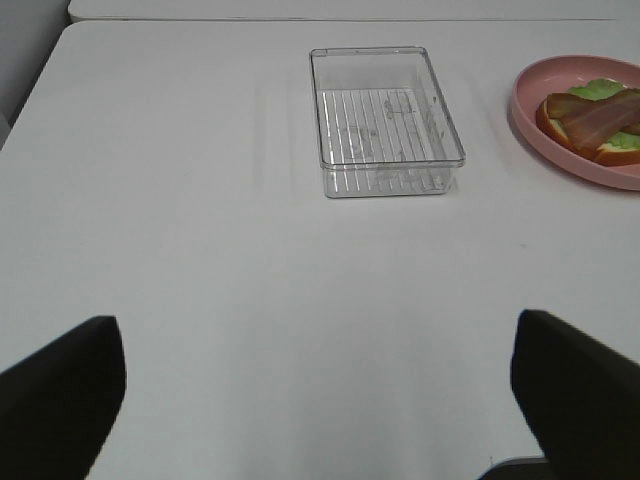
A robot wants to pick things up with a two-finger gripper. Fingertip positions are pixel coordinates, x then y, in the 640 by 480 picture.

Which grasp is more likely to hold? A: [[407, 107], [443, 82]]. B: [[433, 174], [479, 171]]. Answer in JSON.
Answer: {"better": "A", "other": "off_balance"}

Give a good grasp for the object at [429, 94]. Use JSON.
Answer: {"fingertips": [[409, 120], [460, 120]]}

